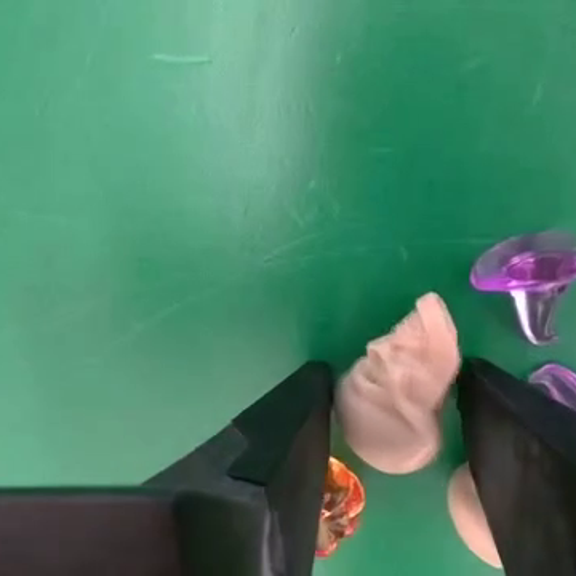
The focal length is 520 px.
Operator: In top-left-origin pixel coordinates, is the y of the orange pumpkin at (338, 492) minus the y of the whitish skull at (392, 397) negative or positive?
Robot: positive
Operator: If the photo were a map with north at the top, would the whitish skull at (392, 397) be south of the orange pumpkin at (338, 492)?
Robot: no
